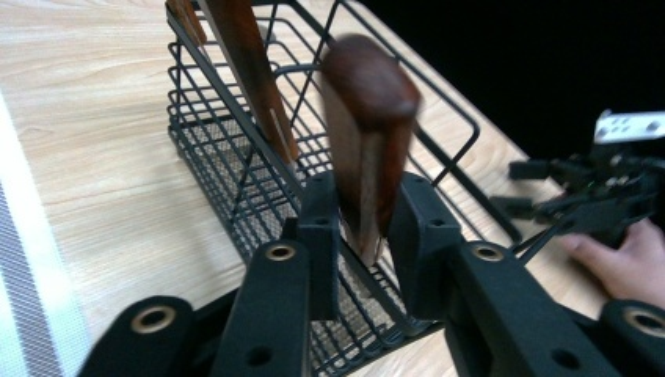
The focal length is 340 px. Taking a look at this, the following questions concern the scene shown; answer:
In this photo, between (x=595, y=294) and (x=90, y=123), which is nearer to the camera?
(x=90, y=123)

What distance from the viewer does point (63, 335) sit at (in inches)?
7.00

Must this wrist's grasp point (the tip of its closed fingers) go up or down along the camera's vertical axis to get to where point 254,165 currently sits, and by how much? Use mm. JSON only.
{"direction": "up", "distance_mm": 27}

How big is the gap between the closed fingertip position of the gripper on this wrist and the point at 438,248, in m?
0.04

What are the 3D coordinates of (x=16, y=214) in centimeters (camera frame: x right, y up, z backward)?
(-19.1, -1.5, -20.4)

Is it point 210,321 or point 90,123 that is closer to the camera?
point 210,321

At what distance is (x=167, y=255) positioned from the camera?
22.1cm

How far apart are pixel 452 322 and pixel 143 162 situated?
0.831 feet

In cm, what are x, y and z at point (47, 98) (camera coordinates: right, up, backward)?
(-21.9, 7.0, -26.0)

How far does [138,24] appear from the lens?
34.8 cm

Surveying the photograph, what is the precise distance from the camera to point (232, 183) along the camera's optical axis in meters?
0.26

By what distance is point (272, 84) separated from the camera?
111 mm

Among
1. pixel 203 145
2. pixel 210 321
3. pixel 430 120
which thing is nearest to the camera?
pixel 210 321

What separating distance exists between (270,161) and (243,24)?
0.06m

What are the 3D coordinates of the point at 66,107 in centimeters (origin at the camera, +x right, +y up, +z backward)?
(-20.5, 6.3, -26.0)

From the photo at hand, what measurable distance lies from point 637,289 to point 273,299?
398mm

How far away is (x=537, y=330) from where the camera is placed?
5.1 cm

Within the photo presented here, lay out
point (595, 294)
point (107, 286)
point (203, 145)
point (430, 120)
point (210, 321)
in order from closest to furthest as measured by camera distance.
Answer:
point (210, 321), point (107, 286), point (203, 145), point (595, 294), point (430, 120)

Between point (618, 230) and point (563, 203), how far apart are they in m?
0.07

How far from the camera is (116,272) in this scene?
20.4 centimetres

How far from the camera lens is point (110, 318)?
0.19 meters

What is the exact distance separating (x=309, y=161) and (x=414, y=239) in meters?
0.24

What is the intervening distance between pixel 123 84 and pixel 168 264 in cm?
17.7

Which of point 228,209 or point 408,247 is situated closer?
point 408,247

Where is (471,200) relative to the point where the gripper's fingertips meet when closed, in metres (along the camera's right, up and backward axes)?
(0.140, -0.005, -0.253)

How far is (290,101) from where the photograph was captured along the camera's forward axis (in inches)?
14.12

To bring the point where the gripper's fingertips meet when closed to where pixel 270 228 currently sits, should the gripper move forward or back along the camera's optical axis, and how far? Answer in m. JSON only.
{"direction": "forward", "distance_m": 0.141}
